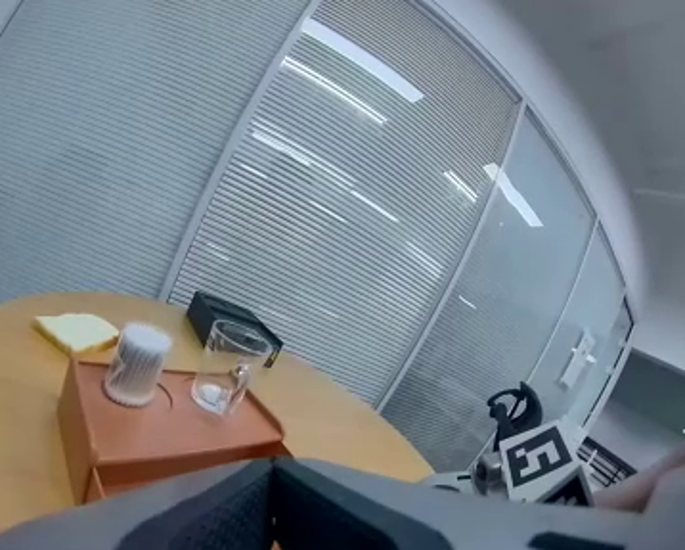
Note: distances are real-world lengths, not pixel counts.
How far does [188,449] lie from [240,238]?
2.738 feet

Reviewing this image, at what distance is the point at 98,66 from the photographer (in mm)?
669

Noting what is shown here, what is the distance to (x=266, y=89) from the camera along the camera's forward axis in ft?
3.04

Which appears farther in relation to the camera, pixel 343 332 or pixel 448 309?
pixel 448 309

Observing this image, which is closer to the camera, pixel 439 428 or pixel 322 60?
pixel 322 60

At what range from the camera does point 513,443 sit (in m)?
0.24

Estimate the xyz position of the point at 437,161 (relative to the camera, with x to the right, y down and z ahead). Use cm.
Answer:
(41.9, -48.5, 125.5)

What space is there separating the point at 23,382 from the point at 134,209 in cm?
76.5

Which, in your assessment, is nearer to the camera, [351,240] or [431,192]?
[351,240]

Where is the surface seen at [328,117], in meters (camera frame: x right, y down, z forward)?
(-0.032, -0.585, 1.036)

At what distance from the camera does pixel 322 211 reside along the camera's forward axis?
3.537 ft

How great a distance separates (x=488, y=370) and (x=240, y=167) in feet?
5.42

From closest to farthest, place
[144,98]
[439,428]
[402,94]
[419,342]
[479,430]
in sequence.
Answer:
1. [144,98]
2. [402,94]
3. [419,342]
4. [439,428]
5. [479,430]

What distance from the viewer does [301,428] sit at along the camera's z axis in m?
0.52

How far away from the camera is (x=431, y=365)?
1417mm

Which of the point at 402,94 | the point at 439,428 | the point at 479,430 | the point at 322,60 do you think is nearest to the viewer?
the point at 322,60

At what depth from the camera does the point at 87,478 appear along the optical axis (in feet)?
0.44

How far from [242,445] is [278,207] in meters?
0.86

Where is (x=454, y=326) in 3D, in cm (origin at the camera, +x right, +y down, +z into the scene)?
(55.7, 24.4, 143.1)

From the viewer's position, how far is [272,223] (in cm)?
100.8

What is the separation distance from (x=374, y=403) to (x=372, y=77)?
140.8 cm

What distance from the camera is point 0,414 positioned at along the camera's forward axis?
0.14m

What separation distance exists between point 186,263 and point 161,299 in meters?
0.16
